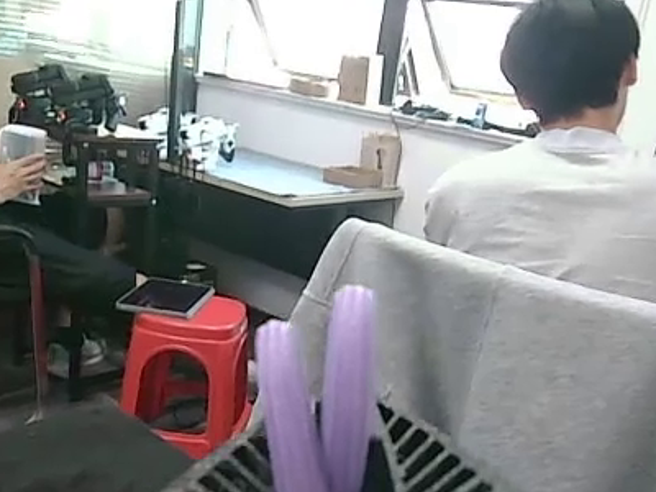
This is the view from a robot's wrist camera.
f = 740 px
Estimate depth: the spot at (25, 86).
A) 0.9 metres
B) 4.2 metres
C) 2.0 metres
C
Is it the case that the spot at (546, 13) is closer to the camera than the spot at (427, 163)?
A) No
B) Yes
B
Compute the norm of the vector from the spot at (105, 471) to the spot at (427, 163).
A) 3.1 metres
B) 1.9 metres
B
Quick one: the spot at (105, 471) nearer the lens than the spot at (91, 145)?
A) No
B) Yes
B
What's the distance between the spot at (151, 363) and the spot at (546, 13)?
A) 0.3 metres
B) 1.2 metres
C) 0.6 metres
B
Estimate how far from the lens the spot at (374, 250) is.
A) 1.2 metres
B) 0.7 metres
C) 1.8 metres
B
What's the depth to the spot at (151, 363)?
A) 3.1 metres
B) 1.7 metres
B
